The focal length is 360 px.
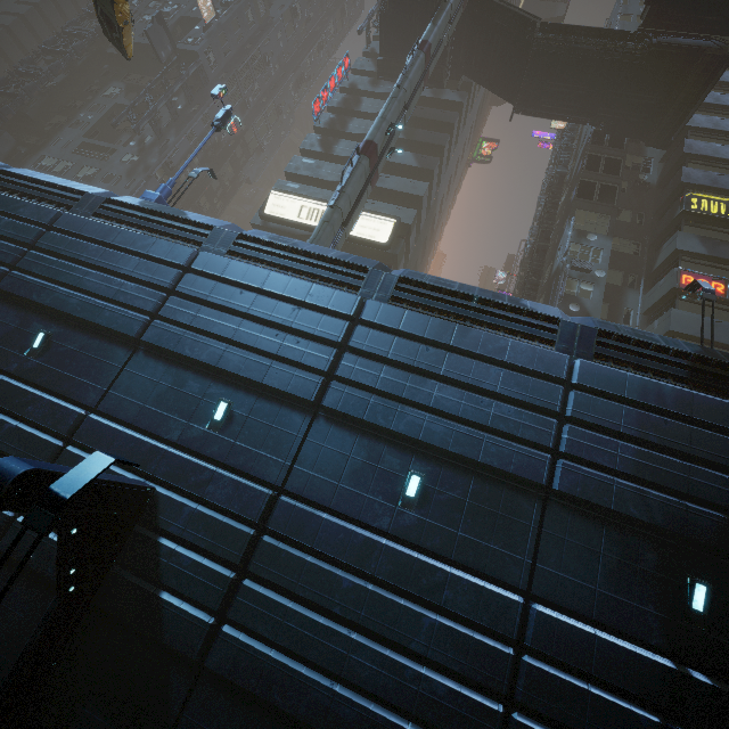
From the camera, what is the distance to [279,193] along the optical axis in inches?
1115

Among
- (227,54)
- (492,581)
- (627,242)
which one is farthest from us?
(227,54)

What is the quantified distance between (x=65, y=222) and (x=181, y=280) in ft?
18.7

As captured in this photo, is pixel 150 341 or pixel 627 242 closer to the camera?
pixel 150 341

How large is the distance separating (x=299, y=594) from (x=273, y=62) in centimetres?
6352

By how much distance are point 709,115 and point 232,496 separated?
3997cm

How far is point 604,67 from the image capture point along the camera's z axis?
24688 millimetres

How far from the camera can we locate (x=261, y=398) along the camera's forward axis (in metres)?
10.1

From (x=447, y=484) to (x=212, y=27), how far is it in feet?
178

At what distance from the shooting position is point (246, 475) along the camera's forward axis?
31.1 ft

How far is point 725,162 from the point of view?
82.5 feet

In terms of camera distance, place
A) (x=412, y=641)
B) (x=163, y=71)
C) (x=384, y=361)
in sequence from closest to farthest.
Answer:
1. (x=412, y=641)
2. (x=384, y=361)
3. (x=163, y=71)

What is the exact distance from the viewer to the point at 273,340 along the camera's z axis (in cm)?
1059

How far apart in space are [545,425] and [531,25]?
2981 cm

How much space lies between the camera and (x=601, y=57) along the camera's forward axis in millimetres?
24312

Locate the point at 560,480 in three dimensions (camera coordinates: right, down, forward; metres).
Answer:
(4.59, 2.70, 8.51)

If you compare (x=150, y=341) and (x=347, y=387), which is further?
(x=150, y=341)

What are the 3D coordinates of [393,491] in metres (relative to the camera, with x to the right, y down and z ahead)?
(0.71, 3.09, 8.87)

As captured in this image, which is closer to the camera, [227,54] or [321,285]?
[321,285]

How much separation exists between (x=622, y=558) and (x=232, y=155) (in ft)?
176

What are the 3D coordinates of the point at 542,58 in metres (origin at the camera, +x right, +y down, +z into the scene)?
(12.45, -21.36, 25.45)

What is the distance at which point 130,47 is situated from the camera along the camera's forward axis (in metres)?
20.0

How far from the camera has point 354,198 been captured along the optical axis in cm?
1745
